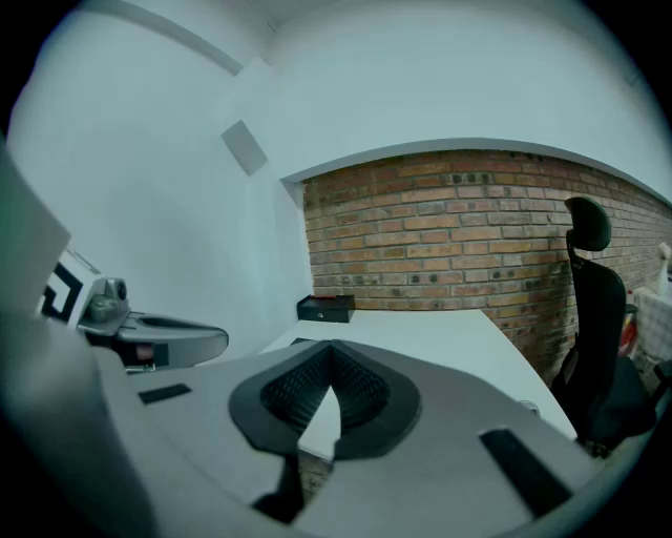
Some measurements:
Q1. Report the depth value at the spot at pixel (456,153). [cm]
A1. Its depth is about 49.4 centimeters.

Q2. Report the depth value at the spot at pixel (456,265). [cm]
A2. Its depth is about 56.7 centimeters.

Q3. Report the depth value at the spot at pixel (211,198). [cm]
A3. Its depth is about 49.9 centimeters.

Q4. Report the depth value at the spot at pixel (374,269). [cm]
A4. Its depth is about 70.1 centimeters.

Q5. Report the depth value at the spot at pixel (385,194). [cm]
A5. Its depth is about 63.8 centimeters.

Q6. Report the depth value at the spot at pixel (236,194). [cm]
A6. Its depth is about 60.6 centimeters.

